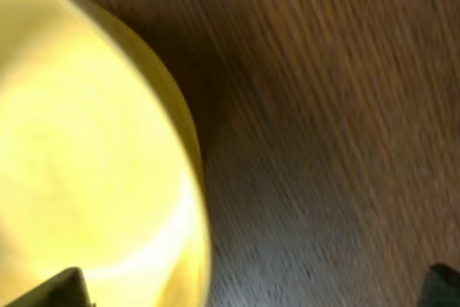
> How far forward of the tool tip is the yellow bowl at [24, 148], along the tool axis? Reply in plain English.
The approach-axis offset between the TCP and the yellow bowl at [24, 148] is 1.6 inches.
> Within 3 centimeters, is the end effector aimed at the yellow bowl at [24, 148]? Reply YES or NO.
NO.
